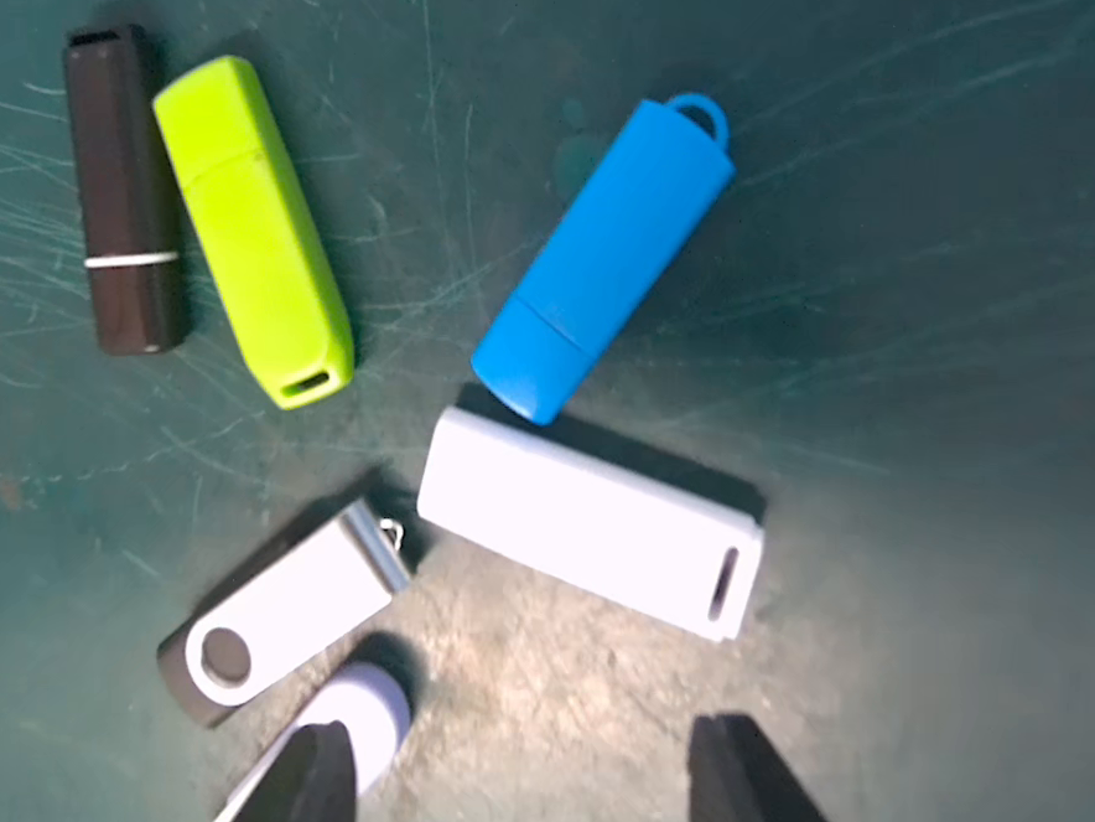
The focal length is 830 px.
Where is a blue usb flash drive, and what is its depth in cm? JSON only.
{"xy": [664, 172], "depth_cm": 13.0}
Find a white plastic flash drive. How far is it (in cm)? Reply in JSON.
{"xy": [581, 518], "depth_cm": 14.2}
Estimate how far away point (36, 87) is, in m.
0.169
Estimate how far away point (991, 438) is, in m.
0.128
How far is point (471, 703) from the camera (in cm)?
15.8
